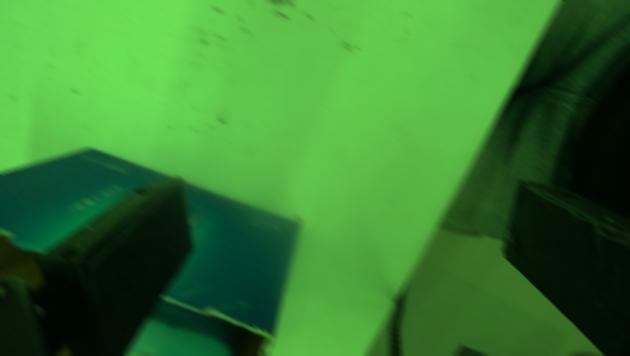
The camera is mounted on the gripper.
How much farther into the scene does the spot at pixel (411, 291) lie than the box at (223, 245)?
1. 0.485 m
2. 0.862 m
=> 2.
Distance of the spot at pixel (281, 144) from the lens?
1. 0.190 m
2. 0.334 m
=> 2.
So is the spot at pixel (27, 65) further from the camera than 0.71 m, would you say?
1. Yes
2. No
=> 2.
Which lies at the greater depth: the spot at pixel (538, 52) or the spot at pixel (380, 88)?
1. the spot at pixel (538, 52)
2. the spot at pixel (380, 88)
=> 1.
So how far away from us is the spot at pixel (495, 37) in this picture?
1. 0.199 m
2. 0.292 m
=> 2.
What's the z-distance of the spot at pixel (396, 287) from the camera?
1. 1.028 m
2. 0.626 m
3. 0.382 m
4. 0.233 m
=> 3.
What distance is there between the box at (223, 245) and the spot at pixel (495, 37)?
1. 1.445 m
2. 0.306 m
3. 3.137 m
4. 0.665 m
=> 2.
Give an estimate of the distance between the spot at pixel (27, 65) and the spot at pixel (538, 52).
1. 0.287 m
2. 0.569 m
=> 2.
